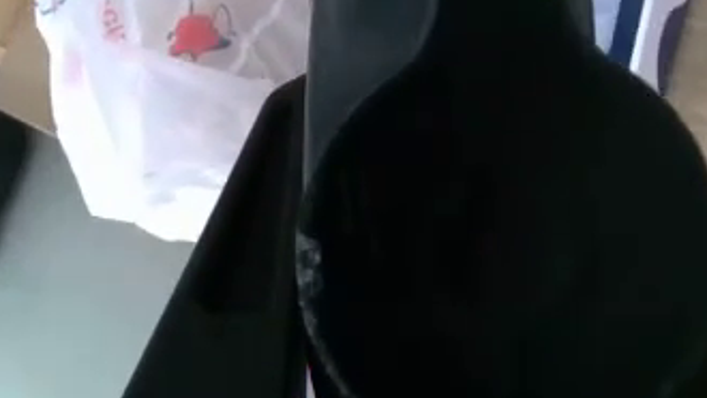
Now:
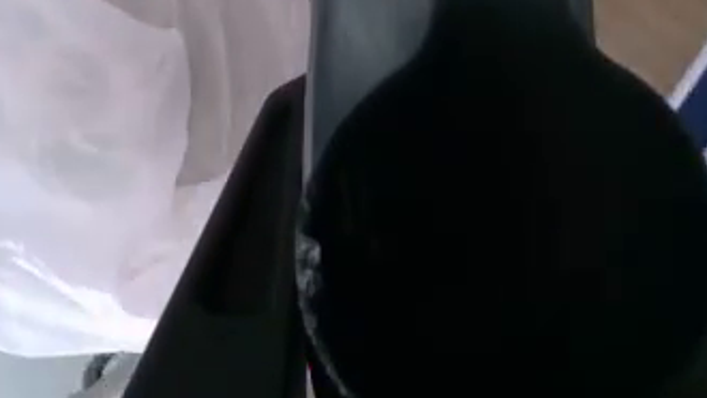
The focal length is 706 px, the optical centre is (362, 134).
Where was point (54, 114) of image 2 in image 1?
[216, 135]
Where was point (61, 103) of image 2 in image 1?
[218, 130]
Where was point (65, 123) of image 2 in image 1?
[223, 138]
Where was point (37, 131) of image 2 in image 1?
[210, 145]
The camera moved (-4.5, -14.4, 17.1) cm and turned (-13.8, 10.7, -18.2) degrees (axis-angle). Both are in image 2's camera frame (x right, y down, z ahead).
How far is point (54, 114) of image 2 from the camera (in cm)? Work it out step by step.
Same point in image 1: (216, 135)
Lens distortion: small
Corrected for the turn = (216, 135) rotated by (13.8, -10.7, 18.2) degrees = (101, -114)
Shift in y = -114 - 114 = -228 px
Pixels from centre = -114 - 134 = -248 px
Depth = (focal length * move down - pixels from centre * move ahead) / shift = (706 * (-14.4) - (-248) * 17.1) / (-228) = (-10166.4 - (-4240.8)) / (-228) = -5925.6 / (-228) = 26.0 cm
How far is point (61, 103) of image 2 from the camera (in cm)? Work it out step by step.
Same point in image 1: (218, 130)
Lens distortion: small
Corrected for the turn = (218, 130) rotated by (13.8, -10.7, 18.2) degrees = (104, -119)
Shift in y = -119 - 103 = -222 px
Pixels from centre = -119 - 134 = -253 px
Depth = (focal length * move down - pixels from centre * move ahead) / shift = (706 * (-14.4) - (-253) * 17.1) / (-222) = (-10166.4 - (-4326.3)) / (-222) = -5840.1 / (-222) = 26.3 cm
